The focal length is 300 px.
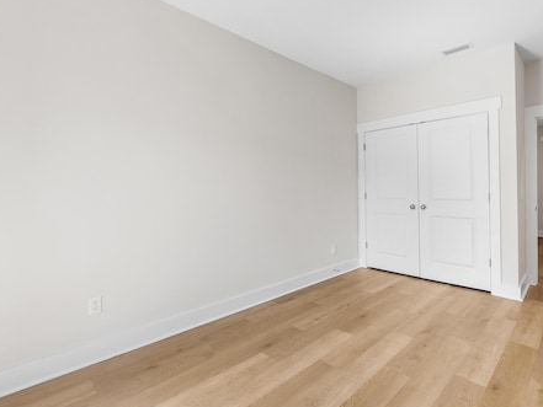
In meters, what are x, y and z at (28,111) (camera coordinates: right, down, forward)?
(-1.43, -0.55, 1.81)

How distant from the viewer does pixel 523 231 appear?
3209mm

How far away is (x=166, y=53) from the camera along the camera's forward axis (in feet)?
7.79

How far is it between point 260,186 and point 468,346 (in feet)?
6.98

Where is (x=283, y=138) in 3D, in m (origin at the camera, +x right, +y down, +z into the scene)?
(0.14, -0.72, 3.28)

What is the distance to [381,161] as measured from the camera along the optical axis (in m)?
4.03

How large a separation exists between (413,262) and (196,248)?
107 inches

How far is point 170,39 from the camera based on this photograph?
7.85 feet

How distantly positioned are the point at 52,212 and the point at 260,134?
185 cm

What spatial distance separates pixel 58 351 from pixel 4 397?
299 millimetres

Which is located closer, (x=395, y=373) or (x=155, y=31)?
(x=395, y=373)

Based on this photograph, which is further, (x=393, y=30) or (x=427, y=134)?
(x=427, y=134)

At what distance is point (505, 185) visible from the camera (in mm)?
3028

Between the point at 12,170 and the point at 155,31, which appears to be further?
the point at 155,31

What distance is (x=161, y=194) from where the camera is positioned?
2366 millimetres

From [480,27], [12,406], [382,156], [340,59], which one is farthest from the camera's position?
[382,156]

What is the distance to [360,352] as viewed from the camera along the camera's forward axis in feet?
6.89

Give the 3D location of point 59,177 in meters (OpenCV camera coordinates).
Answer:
(-1.31, -0.17, 1.92)

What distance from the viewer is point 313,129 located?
3.62m

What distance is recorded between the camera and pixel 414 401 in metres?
1.60

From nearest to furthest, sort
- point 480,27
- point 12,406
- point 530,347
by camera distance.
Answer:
point 12,406
point 530,347
point 480,27

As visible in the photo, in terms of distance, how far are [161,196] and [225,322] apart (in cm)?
121

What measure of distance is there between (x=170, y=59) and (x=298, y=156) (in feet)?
5.40
